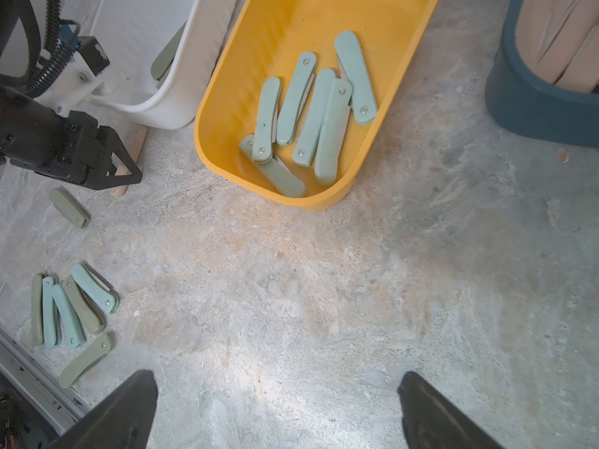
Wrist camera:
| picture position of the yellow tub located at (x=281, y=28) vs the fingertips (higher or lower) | higher |
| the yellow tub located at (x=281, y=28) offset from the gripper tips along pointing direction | 29 centimeters |
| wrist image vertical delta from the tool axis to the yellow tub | up 16 centimeters |
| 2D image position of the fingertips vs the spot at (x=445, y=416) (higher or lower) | higher |
